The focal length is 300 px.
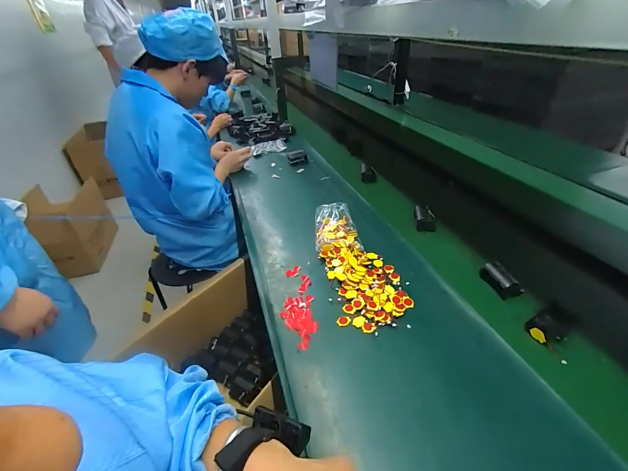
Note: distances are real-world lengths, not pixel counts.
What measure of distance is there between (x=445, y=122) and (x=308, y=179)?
1.058 metres

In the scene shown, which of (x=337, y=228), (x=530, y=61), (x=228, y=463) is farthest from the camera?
(x=530, y=61)

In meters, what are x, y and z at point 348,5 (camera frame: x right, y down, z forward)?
(0.081, -0.551, 0.719)

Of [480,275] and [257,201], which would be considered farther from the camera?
[257,201]

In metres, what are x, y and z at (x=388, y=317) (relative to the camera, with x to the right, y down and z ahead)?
(0.134, 0.148, 0.538)

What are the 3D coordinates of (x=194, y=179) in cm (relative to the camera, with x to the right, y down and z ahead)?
(-34.7, -16.3, 87.3)

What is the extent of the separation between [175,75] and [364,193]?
677mm

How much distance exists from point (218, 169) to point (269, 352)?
2.227 feet

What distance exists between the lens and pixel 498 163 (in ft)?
3.738

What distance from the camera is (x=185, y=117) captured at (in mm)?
833

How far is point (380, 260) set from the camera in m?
0.662

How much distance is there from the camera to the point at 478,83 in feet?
5.830

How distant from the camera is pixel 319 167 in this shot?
111.2 centimetres

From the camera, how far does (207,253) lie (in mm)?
1085

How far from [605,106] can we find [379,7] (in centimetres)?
166.6

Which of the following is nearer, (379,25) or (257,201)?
(379,25)

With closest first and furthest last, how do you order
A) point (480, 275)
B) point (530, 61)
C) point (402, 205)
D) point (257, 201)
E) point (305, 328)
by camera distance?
point (305, 328)
point (480, 275)
point (402, 205)
point (257, 201)
point (530, 61)

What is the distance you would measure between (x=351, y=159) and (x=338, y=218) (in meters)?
0.474

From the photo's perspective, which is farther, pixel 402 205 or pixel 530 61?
pixel 530 61

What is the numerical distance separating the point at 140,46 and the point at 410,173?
4.097 ft

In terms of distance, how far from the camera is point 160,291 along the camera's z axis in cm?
107.9

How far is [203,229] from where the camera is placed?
103.0 centimetres

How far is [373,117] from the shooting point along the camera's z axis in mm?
1782
